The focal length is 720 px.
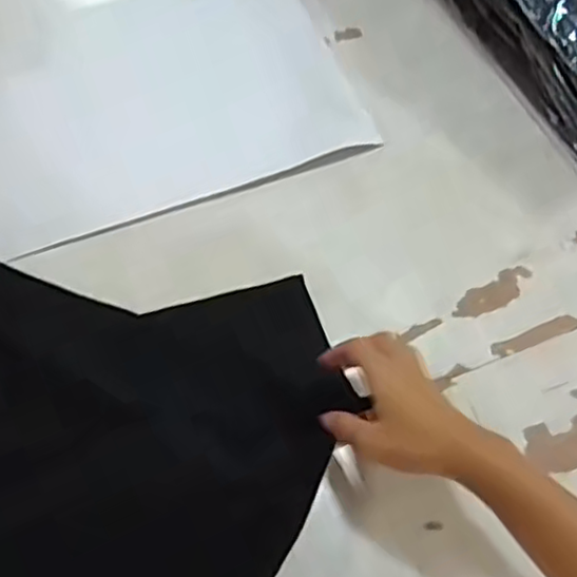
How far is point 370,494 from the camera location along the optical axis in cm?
48.1

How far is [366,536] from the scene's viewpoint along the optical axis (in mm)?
465

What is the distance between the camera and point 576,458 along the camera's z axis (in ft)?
1.632

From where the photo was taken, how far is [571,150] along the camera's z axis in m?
0.641

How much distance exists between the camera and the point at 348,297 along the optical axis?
1.816 feet

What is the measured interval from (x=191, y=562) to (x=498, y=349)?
0.274 meters

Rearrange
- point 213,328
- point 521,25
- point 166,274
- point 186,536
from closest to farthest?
point 186,536 < point 213,328 < point 166,274 < point 521,25

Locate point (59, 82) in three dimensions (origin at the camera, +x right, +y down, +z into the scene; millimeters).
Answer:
(-211, -189, 690)

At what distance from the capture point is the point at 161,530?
0.448 m

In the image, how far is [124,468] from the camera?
0.461 meters

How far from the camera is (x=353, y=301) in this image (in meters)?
0.553

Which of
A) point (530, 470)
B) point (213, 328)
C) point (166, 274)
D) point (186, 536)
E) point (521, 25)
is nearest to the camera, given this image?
point (530, 470)

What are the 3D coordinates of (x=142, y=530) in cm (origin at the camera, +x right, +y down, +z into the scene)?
(-9.1, 15.3, 44.8)

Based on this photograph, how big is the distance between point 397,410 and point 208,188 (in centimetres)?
28.1

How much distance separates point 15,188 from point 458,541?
0.448 m

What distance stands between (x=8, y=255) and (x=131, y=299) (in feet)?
0.333

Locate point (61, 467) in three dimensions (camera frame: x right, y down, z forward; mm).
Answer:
(-145, 116, 460)

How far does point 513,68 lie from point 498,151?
0.106 meters

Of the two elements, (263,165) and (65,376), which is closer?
(65,376)

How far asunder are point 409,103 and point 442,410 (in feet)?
1.128

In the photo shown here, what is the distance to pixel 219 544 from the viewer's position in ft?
1.463

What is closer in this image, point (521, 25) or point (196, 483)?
point (196, 483)

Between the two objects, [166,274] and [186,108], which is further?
[186,108]
